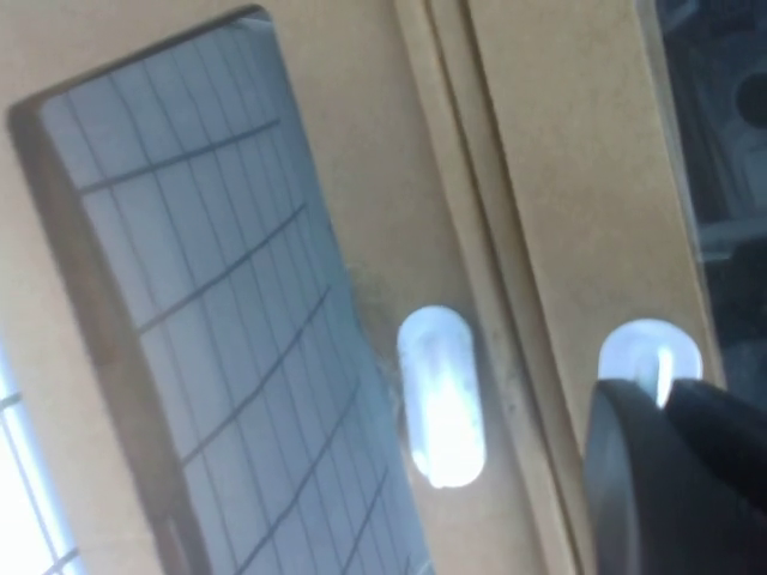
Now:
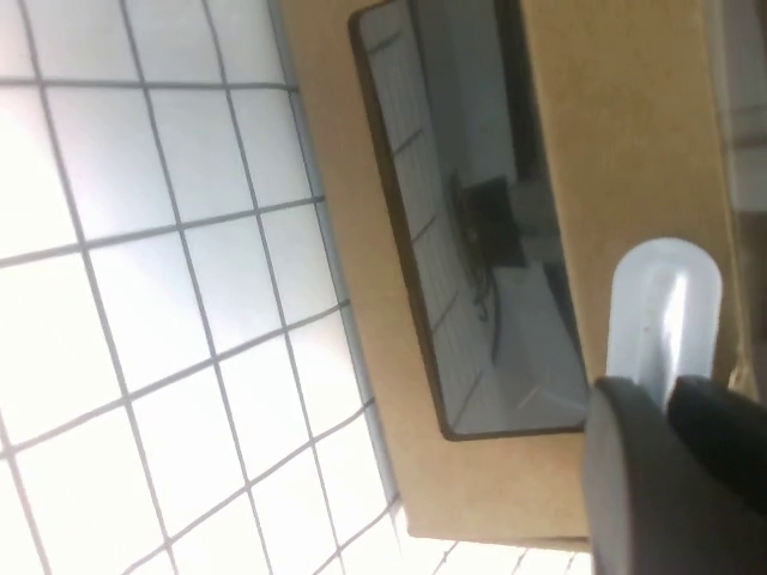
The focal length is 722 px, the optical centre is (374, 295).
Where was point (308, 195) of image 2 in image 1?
out of view
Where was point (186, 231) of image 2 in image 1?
out of view
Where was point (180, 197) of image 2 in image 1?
out of view
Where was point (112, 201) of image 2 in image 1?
out of view
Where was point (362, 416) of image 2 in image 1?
out of view
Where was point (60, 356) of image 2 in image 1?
out of view
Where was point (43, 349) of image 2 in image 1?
out of view
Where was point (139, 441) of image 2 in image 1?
out of view
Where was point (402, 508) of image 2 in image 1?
out of view
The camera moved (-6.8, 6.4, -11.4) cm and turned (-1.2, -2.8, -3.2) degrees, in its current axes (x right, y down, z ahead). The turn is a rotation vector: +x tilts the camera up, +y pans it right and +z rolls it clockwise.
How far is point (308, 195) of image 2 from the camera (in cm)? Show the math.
Match in image 1: out of view, so can't triangulate
Depth by eye: about 31.8 cm
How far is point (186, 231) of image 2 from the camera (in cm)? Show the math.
Match in image 1: out of view, so can't triangulate
Depth by eye: about 25.7 cm
